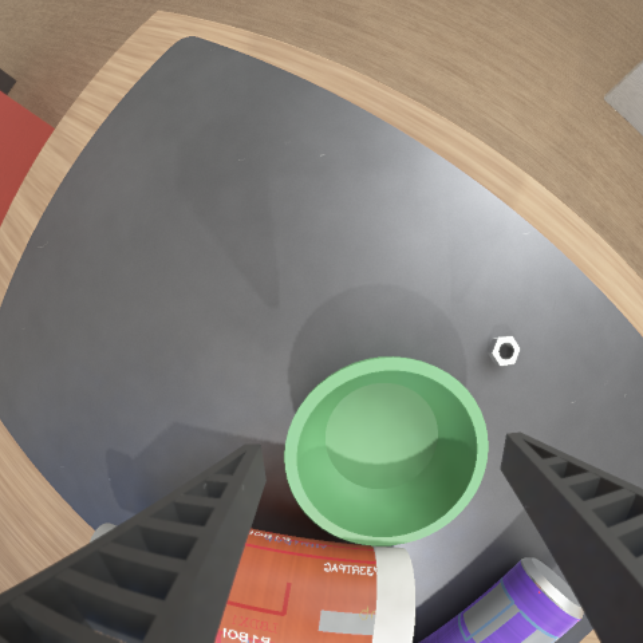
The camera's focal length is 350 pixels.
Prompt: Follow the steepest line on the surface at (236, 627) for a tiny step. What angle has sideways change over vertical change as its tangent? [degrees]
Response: 67°

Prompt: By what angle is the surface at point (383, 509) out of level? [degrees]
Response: 68°

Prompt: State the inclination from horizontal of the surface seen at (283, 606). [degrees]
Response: 45°

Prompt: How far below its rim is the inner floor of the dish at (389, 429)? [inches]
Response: 1 in

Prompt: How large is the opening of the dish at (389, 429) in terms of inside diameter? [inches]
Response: 3 in

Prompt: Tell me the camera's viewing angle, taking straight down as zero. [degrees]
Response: 4°

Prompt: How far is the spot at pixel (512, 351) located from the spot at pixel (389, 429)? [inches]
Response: 3 in

